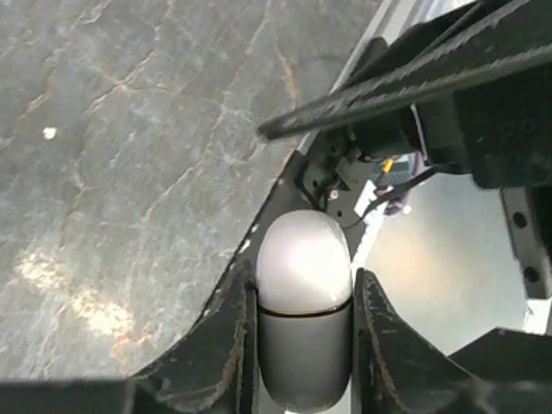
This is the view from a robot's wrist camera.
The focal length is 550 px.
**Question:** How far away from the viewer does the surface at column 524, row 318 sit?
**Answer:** ~31.3 inches.

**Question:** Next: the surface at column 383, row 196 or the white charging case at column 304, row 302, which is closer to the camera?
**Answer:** The white charging case at column 304, row 302.

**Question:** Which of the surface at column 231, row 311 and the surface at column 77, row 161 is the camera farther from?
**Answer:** The surface at column 77, row 161.

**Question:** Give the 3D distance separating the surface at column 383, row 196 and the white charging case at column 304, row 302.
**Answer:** ~14.4 inches.

